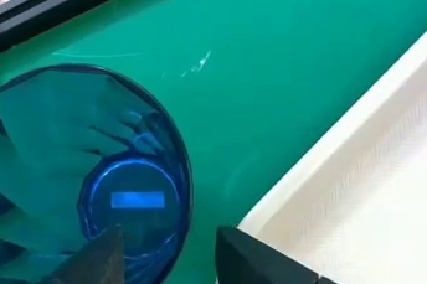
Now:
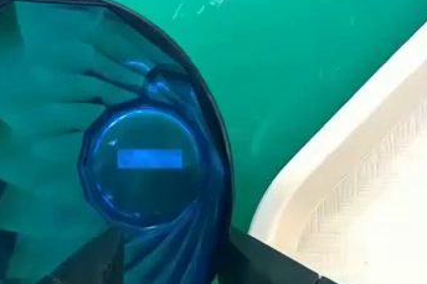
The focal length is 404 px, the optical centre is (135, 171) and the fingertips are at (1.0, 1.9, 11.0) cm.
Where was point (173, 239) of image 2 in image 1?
[151, 268]
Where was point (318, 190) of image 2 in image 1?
[288, 218]
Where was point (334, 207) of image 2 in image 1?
[306, 230]
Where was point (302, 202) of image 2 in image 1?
[276, 227]
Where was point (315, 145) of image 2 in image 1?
[287, 181]
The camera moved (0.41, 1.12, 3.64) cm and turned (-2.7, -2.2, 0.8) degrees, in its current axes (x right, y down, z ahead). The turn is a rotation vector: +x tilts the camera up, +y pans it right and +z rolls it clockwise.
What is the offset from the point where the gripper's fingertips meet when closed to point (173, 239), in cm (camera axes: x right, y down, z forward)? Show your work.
Same point in image 1: (151, 268)
Lens distortion: small
With the camera's turn undone = (151, 268) rotated by (2.7, 2.2, -0.8) degrees = (168, 248)
Shift in y = 248 - 239 = 9 px, too small to triangulate
Depth ≈ 11.1 cm
Right of the camera = (x - centre x) * depth / focal length = (173 - 135) * 11.1 / 404 = 1.0 cm
Down from the camera = (y - centre y) * depth / focal length = (239 - 171) * 11.1 / 404 = 1.9 cm
Offset = (right, down, depth) - fingertips = (1.0, 1.9, 11.1) - (1.0, 1.9, 11.0) = (0.0, 0.0, 0.1) cm
Between the fingers? yes
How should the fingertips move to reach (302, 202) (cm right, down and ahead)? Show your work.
Same point in image 1: (276, 227)
Lens distortion: small
With the camera's turn undone = (276, 227) rotated by (2.7, 2.2, -0.8) degrees = (293, 206)
Shift in x = 293 - 302 = -9 px, too small to triangulate
Depth ≈ 16.6 cm
Right of the camera = (x - centre x) * depth / focal length = (302 - 135) * 16.6 / 404 = 6.9 cm
Down from the camera = (y - centre y) * depth / focal length = (202 - 171) * 16.6 / 404 = 1.3 cm
Offset = (right, down, depth) - fingertips = (6.9, 1.3, 16.6) - (1.0, 1.9, 11.0) = (5.9, -0.6, 5.6) cm
Between the fingers? no
